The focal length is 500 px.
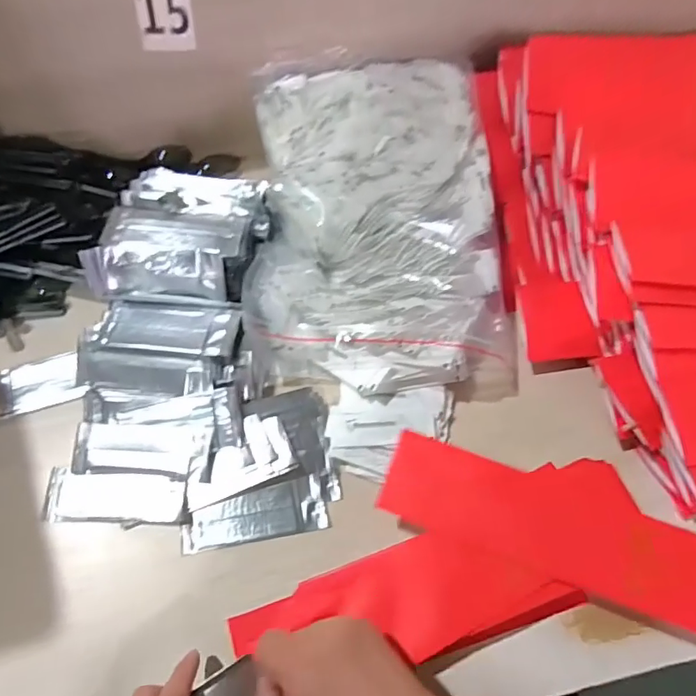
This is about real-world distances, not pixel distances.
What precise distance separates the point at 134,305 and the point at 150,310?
0.76 inches

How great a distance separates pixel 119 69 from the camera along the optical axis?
0.527 m

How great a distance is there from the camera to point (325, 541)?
40.0cm

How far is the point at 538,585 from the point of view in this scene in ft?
1.210

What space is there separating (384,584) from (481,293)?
0.278 metres

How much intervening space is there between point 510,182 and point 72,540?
1.787ft

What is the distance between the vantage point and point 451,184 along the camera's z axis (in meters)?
0.506

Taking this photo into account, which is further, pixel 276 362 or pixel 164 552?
pixel 276 362

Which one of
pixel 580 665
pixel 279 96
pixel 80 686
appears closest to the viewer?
pixel 80 686

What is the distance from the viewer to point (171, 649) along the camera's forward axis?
344 millimetres

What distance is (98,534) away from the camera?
39.0 cm

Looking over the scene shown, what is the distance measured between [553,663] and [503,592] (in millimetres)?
74

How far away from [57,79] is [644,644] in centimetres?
72.1

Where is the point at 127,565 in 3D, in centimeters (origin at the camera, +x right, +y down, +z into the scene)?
(-17.9, 17.7, 37.6)

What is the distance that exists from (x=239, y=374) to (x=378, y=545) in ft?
0.637

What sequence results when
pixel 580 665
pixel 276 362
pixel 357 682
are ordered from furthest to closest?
pixel 276 362
pixel 580 665
pixel 357 682

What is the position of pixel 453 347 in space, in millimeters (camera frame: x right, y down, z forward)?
(92, 2, 447)

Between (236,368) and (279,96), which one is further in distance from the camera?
(279,96)

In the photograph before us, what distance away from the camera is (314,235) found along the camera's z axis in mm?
478

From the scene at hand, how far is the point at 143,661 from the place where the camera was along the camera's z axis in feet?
1.108

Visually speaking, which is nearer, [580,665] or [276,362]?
[580,665]

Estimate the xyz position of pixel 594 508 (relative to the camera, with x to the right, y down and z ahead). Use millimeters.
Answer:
(197, 131, 401)

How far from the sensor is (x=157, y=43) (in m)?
0.505
